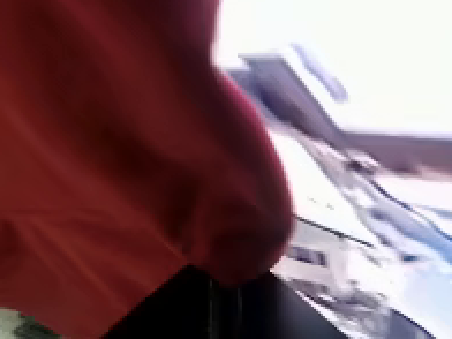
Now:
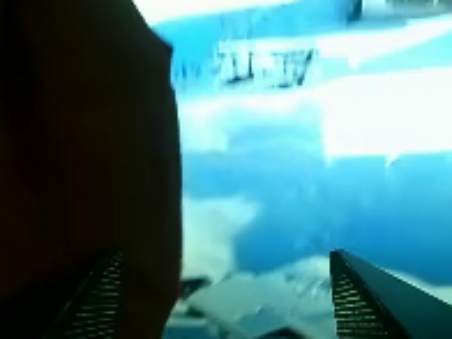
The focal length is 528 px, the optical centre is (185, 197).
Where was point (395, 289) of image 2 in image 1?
on the gripper
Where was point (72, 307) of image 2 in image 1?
on the gripper
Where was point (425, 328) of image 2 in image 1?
on the gripper
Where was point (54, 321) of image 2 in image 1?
on the gripper
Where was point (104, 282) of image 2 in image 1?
on the gripper
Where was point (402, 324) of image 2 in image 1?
on the gripper
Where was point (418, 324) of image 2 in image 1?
on the gripper
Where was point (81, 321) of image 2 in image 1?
on the gripper
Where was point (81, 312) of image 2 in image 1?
on the gripper
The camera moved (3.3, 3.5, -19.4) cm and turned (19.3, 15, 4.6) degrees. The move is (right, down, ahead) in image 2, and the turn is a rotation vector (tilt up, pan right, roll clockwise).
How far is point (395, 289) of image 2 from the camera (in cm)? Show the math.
In image 1: it moves with the camera, so can't triangulate
Depth by eye: about 13.0 cm
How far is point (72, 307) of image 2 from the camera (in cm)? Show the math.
In image 1: it moves with the camera, so can't triangulate
Depth by eye: about 12.5 cm
